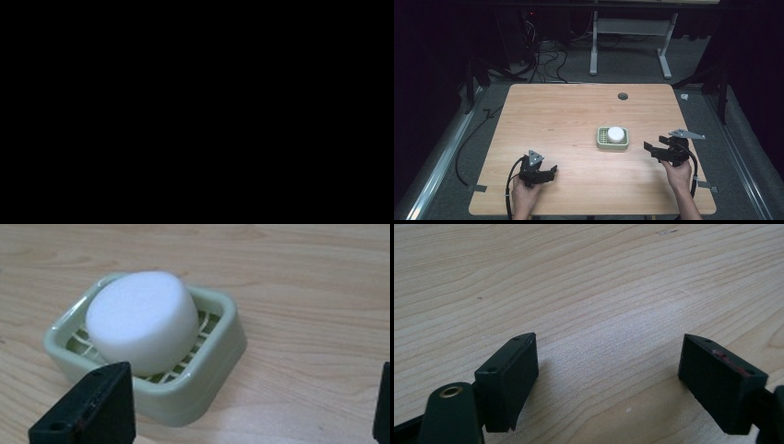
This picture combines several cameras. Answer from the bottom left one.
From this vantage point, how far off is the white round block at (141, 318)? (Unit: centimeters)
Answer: 20.0 cm
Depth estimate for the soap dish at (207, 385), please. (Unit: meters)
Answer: 0.210 m
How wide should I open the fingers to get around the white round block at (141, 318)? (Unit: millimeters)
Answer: 63 mm
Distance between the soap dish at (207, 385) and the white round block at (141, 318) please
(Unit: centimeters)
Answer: 5.4 cm
